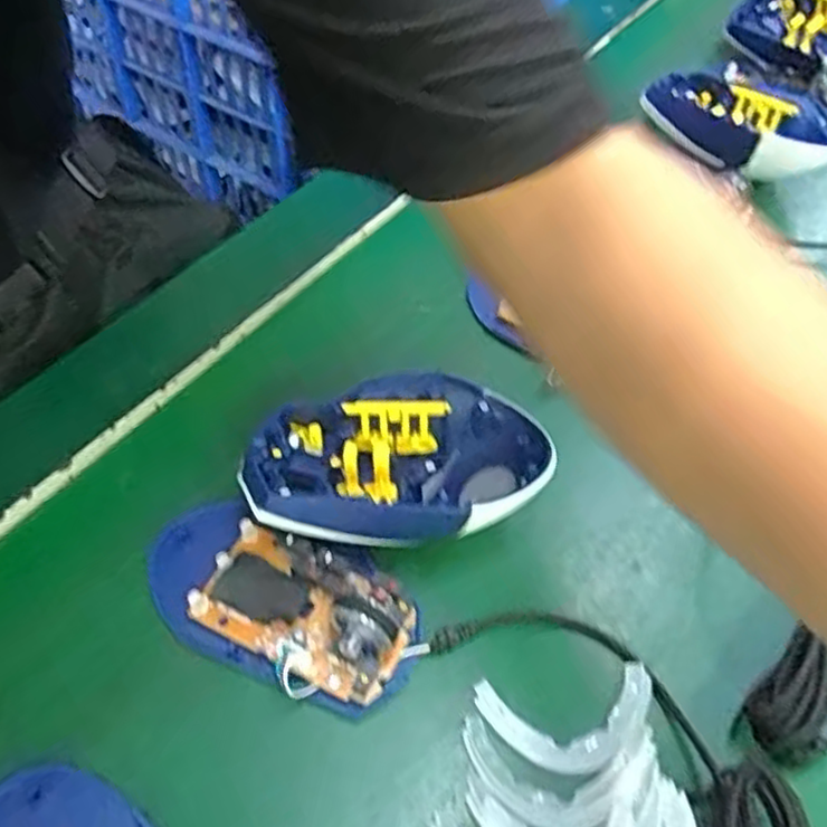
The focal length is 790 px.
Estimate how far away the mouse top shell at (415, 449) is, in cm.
32.8
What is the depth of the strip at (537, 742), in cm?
28.5
